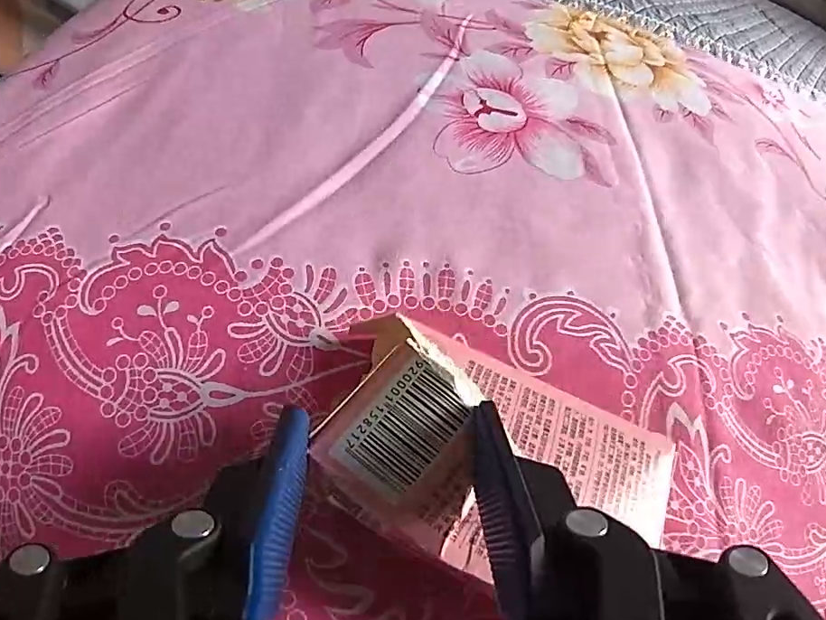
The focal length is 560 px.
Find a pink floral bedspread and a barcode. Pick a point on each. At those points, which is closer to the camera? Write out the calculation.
Pink floral bedspread: pixel (253, 155), depth ~ 22.0 cm
Barcode: pixel (418, 413), depth ~ 12.3 cm
Depths: 12.3 < 22.0
Closer: barcode
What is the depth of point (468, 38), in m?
0.303
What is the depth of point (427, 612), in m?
0.126
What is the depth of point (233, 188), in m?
0.206
